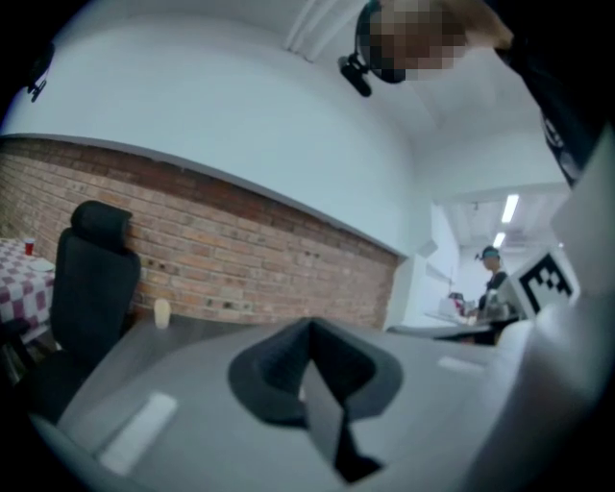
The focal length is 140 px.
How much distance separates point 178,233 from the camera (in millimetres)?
495

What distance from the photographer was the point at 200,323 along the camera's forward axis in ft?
1.601

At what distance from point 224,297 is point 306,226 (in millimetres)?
558

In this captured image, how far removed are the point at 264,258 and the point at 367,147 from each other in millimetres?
1092

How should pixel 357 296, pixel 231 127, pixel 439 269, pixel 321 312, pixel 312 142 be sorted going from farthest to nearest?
pixel 439 269 → pixel 357 296 → pixel 321 312 → pixel 312 142 → pixel 231 127

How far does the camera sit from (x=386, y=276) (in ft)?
4.135

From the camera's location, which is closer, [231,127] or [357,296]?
[231,127]

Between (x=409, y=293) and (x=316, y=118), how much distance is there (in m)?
1.607

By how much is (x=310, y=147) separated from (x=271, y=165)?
0.874ft

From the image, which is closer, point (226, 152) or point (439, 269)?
point (226, 152)

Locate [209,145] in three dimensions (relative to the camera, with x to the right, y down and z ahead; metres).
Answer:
(-0.391, -0.396, 0.440)

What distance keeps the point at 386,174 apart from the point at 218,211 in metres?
1.259

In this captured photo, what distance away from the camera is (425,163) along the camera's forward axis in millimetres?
1314

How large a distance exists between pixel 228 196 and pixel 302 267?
52.6cm

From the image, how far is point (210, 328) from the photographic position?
1.599ft

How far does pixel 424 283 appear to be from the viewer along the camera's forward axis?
1.370 m

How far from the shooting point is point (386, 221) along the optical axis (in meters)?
1.028

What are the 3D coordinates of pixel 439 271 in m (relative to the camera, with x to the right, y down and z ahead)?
(2.313, 0.465, 1.997)

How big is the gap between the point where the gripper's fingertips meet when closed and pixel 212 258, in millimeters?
630

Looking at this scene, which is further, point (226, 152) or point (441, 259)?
point (441, 259)

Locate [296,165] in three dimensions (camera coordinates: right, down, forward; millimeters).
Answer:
(-54, -381, 641)

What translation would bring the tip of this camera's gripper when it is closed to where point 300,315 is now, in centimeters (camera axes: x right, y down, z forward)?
(-5.1, 35.7, 67.8)

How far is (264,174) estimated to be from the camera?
1.852 ft

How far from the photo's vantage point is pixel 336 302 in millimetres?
930

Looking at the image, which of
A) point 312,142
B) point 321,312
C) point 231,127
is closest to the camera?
point 231,127

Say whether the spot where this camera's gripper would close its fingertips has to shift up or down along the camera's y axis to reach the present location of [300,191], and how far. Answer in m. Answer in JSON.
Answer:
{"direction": "up", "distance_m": 0.303}

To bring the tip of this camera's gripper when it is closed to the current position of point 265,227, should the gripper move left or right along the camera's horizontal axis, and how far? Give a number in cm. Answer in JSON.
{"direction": "left", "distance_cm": 21.6}
